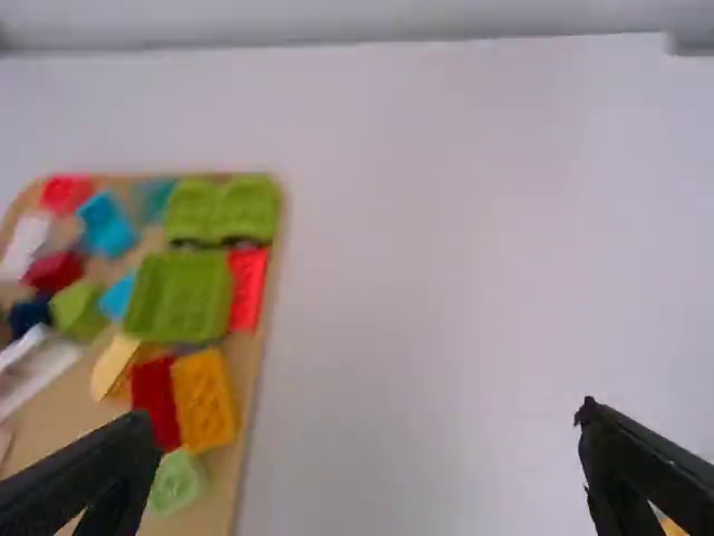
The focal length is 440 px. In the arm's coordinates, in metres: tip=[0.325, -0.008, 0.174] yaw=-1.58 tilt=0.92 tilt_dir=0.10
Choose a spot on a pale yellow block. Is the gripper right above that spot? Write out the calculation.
Pale yellow block: at (115, 360)
Going straight down, the gripper lands at: (415, 465)
Error right in the image ≈ -0.205 m
Error up in the image ≈ 0.068 m
Image right, in the arm's axes = (cos(yaw), sin(yaw)) = (cos(-1.58), sin(-1.58)) = (-0.009, -1.000)
Image up, in the arm's axes = (-sin(yaw), cos(yaw)) = (1.000, -0.009)
Move = error right × image right + error up × image up = -0.205 × (-0.009, -1.000) + 0.068 × (1.000, -0.009) = (0.070, 0.204) m
New position = tip + move = (0.325, -0.008) + (0.070, 0.204) = (0.395, 0.196) m
Distance to move = √(0.070² + 0.204²) = 0.216 m
Lined up (within 0.02 m)? 0.216 ≥ 0.02, so no
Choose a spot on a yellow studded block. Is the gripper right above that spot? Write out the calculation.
Yellow studded block: at (199, 374)
Going straight down, the gripper lands at: (415, 465)
Error right in the image ≈ -0.146 m
Error up in the image ≈ 0.059 m
Image right, in the arm's axes = (cos(yaw), sin(yaw)) = (cos(-1.58), sin(-1.58)) = (-0.009, -1.000)
Image up, in the arm's axes = (-sin(yaw), cos(yaw)) = (1.000, -0.009)
Move = error right × image right + error up × image up = -0.146 × (-0.009, -1.000) + 0.059 × (1.000, -0.009) = (0.060, 0.145) m
New position = tip + move = (0.325, -0.008) + (0.060, 0.145) = (0.385, 0.137) m
Distance to move = √(0.060² + 0.145²) = 0.157 m
Lined up (within 0.02 m)? 0.157 ≥ 0.02, so no
